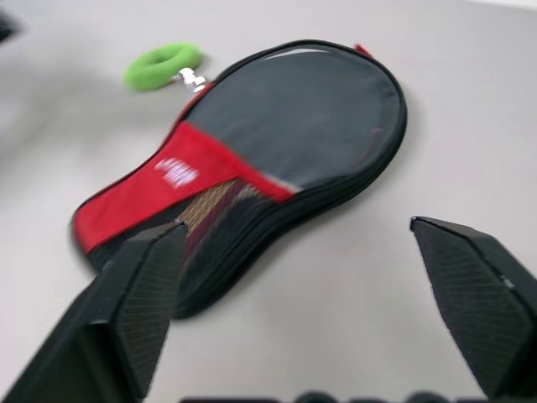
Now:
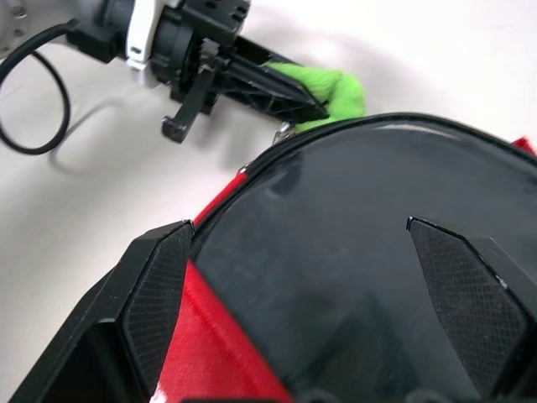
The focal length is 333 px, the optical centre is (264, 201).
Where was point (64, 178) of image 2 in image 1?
out of view
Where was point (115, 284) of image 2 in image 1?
on the gripper
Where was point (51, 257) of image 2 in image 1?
out of view
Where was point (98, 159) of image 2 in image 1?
out of view
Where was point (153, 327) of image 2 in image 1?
on the gripper
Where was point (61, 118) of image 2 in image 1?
out of view
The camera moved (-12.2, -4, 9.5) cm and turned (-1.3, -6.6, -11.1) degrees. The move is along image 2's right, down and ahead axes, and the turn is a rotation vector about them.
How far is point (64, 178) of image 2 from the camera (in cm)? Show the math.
Match in image 1: out of view, so can't triangulate
Estimated depth ~ 22.0 cm
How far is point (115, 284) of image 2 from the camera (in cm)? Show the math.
Match in image 1: it moves with the camera, so can't triangulate
Estimated depth ~ 6.7 cm
